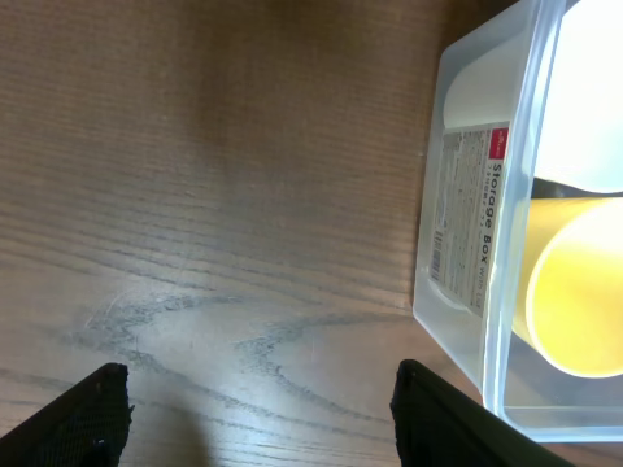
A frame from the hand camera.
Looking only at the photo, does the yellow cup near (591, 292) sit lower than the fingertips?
No.

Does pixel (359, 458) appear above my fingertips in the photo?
No.

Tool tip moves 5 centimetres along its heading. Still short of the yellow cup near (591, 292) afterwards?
Yes.

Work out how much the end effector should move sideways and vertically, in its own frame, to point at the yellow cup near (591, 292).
To center the yellow cup near (591, 292) on the tool axis, the gripper moves 6.4 inches to the right and 1.6 inches down.

